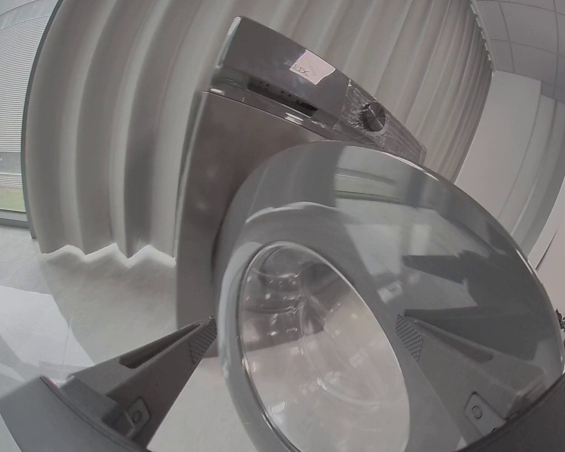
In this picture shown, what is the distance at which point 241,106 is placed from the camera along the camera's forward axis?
245mm

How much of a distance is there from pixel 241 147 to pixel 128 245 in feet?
2.672

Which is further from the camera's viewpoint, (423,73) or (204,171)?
(423,73)

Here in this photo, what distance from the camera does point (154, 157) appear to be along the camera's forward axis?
66.4cm

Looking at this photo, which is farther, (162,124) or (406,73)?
(406,73)

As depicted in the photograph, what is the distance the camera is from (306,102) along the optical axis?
0.869 feet

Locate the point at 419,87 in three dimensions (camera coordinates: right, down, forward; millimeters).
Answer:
(898, -937, 919)

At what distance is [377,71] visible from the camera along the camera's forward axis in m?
0.771

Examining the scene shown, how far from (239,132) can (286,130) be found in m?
0.075

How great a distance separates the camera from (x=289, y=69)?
233 millimetres

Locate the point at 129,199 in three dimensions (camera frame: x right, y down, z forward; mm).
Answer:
(-615, -104, 663)

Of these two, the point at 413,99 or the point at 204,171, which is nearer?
the point at 204,171

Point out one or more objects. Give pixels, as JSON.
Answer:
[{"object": "door", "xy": [362, 297]}]

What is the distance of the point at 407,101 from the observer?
94.9 cm

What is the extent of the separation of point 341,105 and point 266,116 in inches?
5.39

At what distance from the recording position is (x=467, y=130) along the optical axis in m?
1.428

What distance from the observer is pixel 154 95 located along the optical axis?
0.541 metres

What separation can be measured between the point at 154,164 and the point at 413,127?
1.565m
